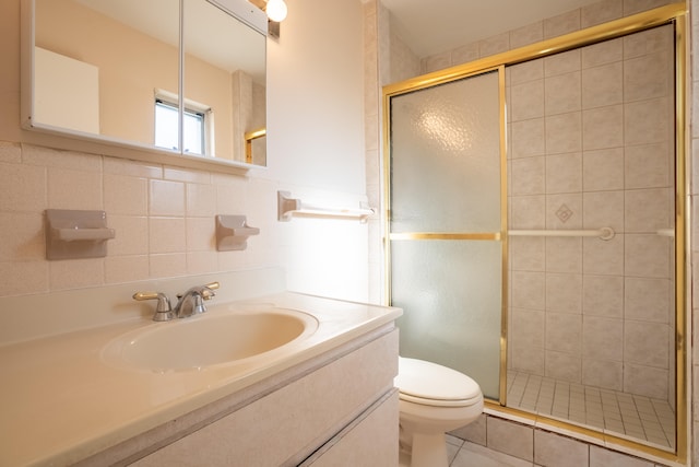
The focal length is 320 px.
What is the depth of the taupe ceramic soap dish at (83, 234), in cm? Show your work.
Edge pixels: (45, 234), (115, 234)
Real span ≈ 15.9 cm
Apparent span = 115 - 45 = 70 px
Depth = focal length * real span / apparent span = 320 * 15.9 / 70 = 72.7 cm
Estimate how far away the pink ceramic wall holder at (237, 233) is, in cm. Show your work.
Edge pixels: (215, 232), (259, 232)
Real span ≈ 14.8 cm
Apparent span = 259 - 215 = 44 px
Depth = focal length * real span / apparent span = 320 * 14.8 / 44 = 107.6 cm
